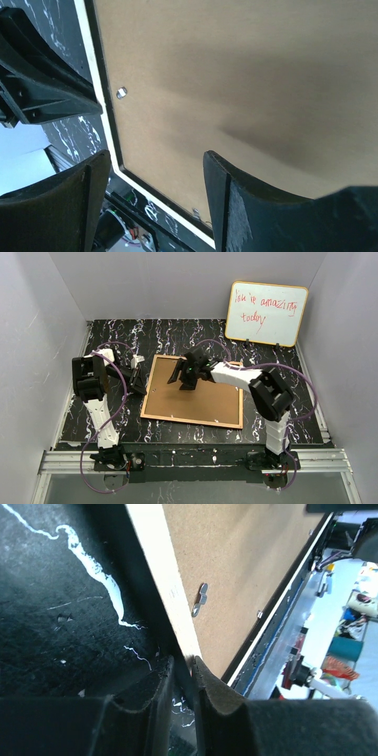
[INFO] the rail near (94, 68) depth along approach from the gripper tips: 109mm.
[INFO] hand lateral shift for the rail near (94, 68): Left: 63mm.
